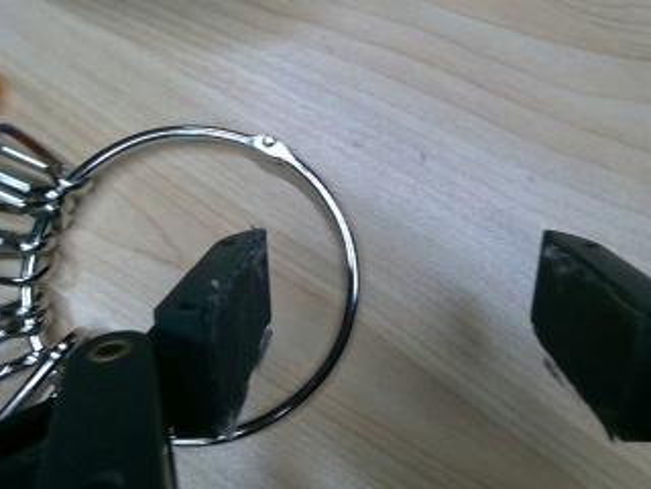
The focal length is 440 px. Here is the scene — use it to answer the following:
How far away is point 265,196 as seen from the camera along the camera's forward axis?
13.3 centimetres

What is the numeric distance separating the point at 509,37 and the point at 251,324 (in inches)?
4.97

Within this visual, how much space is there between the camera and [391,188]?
13.2 cm

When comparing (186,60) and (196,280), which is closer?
(196,280)

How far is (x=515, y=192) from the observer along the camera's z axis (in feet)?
0.426

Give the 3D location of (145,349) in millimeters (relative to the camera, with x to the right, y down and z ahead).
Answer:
(-26, 15, 67)

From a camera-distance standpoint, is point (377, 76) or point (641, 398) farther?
point (377, 76)

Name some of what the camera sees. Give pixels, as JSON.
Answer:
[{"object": "ring", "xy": [271, 143]}]

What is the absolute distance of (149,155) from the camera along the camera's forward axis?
137mm

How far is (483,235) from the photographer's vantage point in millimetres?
127

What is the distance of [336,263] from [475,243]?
0.134 ft

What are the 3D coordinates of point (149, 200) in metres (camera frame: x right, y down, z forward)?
(-0.051, -0.013, 0.134)

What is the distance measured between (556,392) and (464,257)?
4.4 cm

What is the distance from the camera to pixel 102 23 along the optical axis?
0.488ft

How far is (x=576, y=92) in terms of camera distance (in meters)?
0.136

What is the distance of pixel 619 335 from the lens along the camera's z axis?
66 millimetres

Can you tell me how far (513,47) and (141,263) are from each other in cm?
13.4
